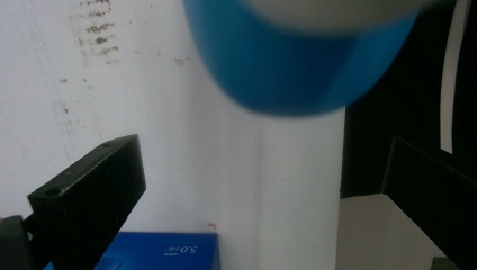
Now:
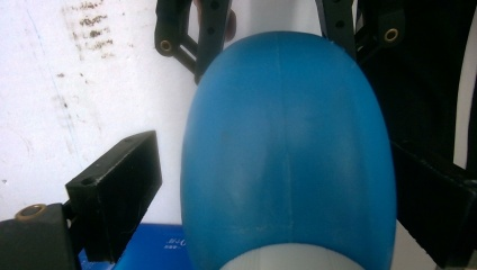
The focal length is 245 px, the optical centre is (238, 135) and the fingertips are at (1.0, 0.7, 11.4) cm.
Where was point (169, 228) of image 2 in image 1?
[168, 236]
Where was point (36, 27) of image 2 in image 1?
[42, 34]
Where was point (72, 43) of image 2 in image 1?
[77, 49]
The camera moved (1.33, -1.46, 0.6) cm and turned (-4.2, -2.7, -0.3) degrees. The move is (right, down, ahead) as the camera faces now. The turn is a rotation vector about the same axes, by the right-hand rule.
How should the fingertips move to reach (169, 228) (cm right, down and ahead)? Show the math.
Same point in image 1: (168, 236)
Lens distortion: small
Corrected for the turn = (168, 236) rotated by (4.2, 2.7, 0.3) degrees = (182, 214)
Parallax in y = 214 - 228 = -14 px
Pixels from centre = 214 - 135 = 79 px
Depth = (focal length * move down - pixels from centre * move ahead) / parallax = (245 * (-1.46) - 79 * 0.6) / (-14) = (-357.7 - 47.4) / (-14) = -405.1 / (-14) = 28.9 cm
Right of the camera = (x - centre x) * depth / focal length = (169 - 238) * 28.9 / 245 = -8.1 cm
Down from the camera = (y - centre y) * depth / focal length = (228 - 135) * 28.9 / 245 = 11.0 cm
Offset = (right, down, depth) - fingertips = (-8.1, 11.0, 28.9) - (1.0, 0.7, 11.4) = (-9.1, 10.3, 17.5) cm
Between the fingers? no
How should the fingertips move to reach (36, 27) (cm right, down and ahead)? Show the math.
Same point in image 1: (42, 34)
Lens distortion: small
Corrected for the turn = (42, 34) rotated by (4.2, 2.7, 0.3) degrees = (55, 15)
Parallax in x = 55 - 36 = 19 px
Pixels from centre = 55 - 238 = -183 px
Depth = (focal length * move right - pixels from centre * move ahead) / parallax = (245 * 1.33 - (-183) * 0.6) / 19 = (325.85 - (-109.8)) / 19 = 435.65 / 19 = 22.9 cm
Right of the camera ~ -19.1 cm
Down from the camera ~ -10.2 cm
Offset = (right, down, depth) - fingertips = (-19.1, -10.2, 22.9) - (1.0, 0.7, 11.4) = (-20.1, -10.9, 11.5) cm
Between the fingers? no
